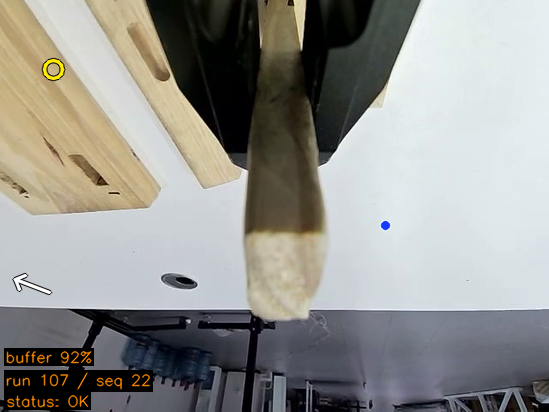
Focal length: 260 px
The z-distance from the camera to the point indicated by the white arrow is 48.0 centimetres.
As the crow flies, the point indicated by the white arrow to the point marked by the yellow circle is 52.5 centimetres.
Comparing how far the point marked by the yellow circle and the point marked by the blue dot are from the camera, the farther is the point marked by the blue dot.
